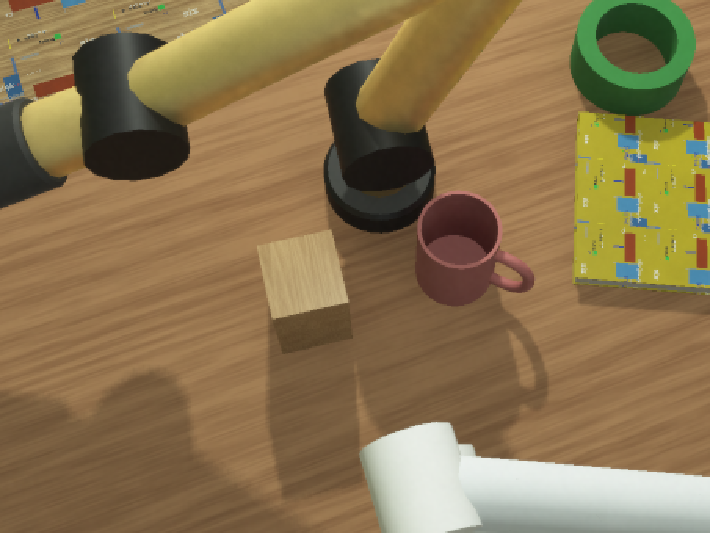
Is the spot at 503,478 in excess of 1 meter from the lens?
no
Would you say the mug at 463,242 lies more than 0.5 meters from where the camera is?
yes
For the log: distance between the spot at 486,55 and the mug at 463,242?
0.20 meters
